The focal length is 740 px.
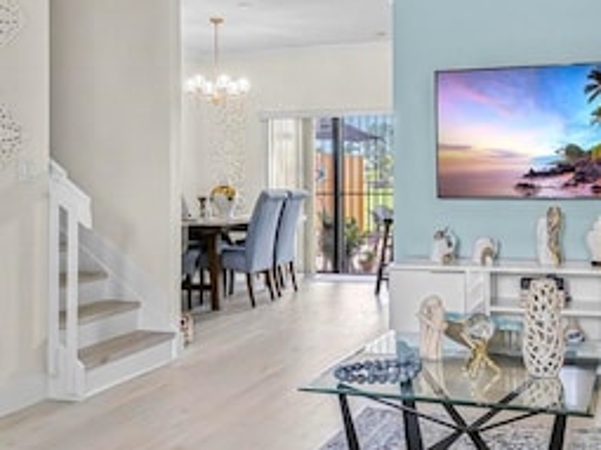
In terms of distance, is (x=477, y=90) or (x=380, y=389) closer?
(x=380, y=389)

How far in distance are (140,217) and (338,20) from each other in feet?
10.3

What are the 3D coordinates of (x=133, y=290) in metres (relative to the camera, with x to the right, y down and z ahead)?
(-1.04, 0.40, 4.84)

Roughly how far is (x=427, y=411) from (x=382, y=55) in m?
5.30

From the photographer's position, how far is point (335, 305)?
663 cm

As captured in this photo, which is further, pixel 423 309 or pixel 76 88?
pixel 76 88

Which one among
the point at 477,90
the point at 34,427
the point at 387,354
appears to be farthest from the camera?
the point at 477,90

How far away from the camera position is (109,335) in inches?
181

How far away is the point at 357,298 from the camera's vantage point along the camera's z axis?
7004mm

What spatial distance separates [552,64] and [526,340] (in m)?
2.50

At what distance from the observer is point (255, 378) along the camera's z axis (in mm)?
4212

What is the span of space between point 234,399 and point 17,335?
3.58ft

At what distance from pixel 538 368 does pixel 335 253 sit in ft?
20.4

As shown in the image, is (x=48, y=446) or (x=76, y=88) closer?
(x=48, y=446)

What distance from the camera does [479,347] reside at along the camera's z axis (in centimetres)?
265

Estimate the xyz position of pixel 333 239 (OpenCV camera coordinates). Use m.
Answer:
(0.40, 0.14, 8.72)

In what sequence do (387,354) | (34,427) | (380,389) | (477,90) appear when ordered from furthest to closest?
(477,90)
(34,427)
(387,354)
(380,389)

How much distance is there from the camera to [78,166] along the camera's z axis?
16.2ft

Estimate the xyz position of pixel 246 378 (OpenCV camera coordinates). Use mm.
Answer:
(-284, 826, 4220)

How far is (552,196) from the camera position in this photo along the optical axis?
4.48m

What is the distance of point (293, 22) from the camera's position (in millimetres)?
6989

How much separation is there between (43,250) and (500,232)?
2680mm

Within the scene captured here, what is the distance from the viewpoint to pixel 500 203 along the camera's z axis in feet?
15.3
